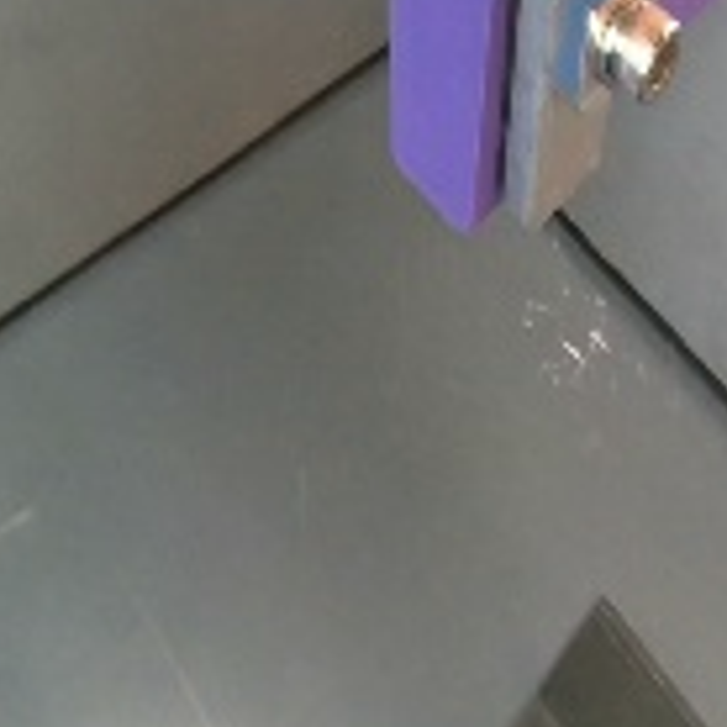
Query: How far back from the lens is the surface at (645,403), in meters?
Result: About 0.390 meters from the camera.
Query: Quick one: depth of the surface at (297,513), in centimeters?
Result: Approximately 36.2 centimeters.
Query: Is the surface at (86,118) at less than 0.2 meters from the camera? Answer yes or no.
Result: No
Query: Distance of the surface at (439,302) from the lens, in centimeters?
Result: That's 41.0 centimeters.
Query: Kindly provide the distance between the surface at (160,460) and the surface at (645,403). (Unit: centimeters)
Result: About 22.5 centimeters, straight-line.
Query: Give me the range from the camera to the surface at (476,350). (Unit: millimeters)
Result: Roughly 399 millimeters from the viewpoint.
